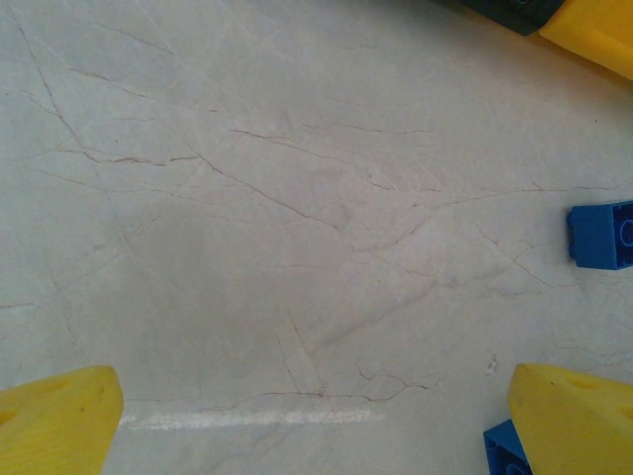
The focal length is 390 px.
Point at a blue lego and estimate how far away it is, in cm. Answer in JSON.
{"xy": [600, 228], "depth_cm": 18.5}
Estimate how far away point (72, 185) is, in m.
0.124
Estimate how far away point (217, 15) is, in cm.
13.9
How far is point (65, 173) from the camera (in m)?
0.124
